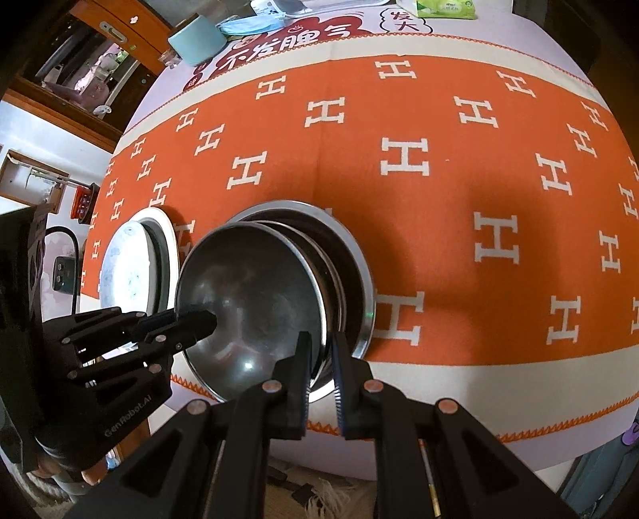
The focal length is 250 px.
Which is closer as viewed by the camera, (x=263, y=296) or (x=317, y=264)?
(x=317, y=264)

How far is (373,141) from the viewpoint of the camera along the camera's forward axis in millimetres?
213

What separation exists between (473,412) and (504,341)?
0.068m

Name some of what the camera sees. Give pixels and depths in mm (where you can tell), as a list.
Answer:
- teal cup (196, 40)
- green tissue pack (443, 8)
- steel bowl (255, 303): 164 mm
- blue face mask (248, 24)
- white patterned plate (127, 263): 287 mm

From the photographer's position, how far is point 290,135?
243 millimetres

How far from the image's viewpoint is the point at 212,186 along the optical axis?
268 mm

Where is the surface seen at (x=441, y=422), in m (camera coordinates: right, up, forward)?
(0.036, -0.045, 0.057)

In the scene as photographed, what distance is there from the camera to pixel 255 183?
9.73 inches

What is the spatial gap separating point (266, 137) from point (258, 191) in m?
0.074

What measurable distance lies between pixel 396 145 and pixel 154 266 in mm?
295

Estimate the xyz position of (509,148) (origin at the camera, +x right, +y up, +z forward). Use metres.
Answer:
(0.194, 0.130, 0.168)

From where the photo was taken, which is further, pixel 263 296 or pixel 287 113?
pixel 287 113

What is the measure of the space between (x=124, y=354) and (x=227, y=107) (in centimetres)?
35.8

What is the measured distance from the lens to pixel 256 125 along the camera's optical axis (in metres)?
0.263

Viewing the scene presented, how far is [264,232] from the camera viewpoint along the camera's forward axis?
139 mm

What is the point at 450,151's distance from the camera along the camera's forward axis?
18.9cm

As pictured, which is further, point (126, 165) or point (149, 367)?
point (126, 165)

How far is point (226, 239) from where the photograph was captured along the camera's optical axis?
0.478 ft
